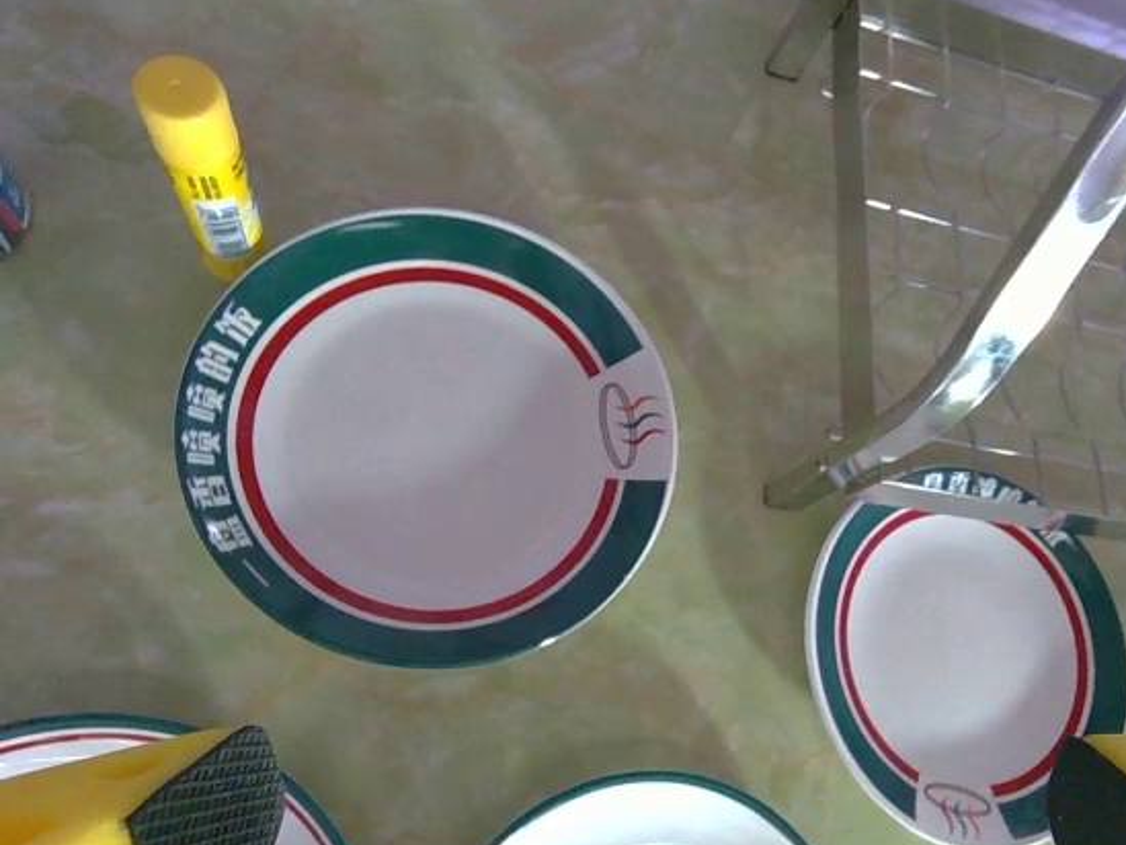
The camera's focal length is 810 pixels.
Going straight from the smaller banded plate @ (964, 667) to the yellow glue stick @ (197, 152) covers 0.388m.
The physical width of the yellow glue stick comes out to 0.027m.
Measured from the camera, the smaller banded plate is 0.395m away.
